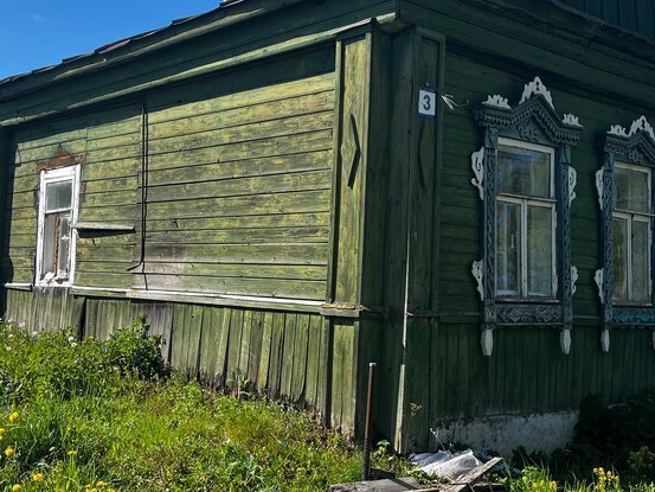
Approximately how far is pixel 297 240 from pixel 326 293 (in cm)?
70

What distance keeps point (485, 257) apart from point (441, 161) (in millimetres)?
965

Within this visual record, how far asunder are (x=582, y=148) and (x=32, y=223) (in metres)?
6.86

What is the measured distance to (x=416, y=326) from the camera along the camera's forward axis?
6168 millimetres

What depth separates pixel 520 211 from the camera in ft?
24.1

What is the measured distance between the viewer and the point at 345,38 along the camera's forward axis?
644 cm

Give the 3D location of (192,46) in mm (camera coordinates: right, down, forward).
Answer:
(-1388, -2034, 7973)

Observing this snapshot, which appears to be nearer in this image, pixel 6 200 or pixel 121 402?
pixel 121 402

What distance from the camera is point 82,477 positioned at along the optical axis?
4535mm

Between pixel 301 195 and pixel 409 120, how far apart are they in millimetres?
1176

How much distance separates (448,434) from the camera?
6.47 meters

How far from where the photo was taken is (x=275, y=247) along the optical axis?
698cm

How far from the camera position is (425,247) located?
6.26 m

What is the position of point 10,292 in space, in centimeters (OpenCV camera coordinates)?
(-439, 64, 1050)

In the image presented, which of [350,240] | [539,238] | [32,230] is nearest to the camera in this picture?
[350,240]

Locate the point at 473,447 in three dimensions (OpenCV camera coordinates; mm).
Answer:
(1237, 1722, 6707)

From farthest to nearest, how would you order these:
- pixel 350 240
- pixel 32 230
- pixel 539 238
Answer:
pixel 32 230 > pixel 539 238 > pixel 350 240

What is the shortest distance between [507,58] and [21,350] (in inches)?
212

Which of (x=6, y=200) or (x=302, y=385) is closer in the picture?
(x=302, y=385)

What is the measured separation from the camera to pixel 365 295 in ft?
19.8

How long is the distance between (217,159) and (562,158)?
3342mm

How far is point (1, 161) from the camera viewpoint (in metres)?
10.8

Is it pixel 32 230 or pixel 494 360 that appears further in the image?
pixel 32 230
